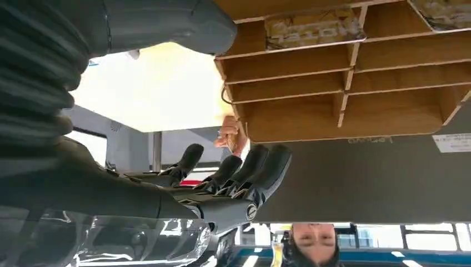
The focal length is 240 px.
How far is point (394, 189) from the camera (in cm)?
31.1
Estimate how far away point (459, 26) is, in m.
0.124
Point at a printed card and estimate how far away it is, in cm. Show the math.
Location: (314, 29)
Edge pixels: (266, 34), (359, 24)
Size in the image = √((359 − 266)² + (34 − 24)²) = 94 px
Physical size ≈ 5.4 cm
Distance from the camera = focal length × physical size ÷ size in the image = 240 × 5.4 ÷ 94 = 13.8 cm
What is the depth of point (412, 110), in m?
0.246
